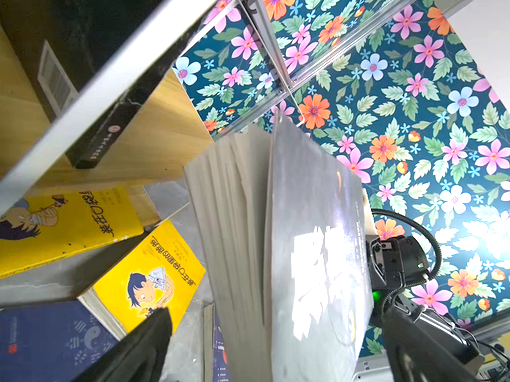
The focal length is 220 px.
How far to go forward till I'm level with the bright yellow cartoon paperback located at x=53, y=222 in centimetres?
about 15.7 centimeters
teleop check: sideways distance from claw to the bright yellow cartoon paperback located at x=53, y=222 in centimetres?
left: 26.1 centimeters
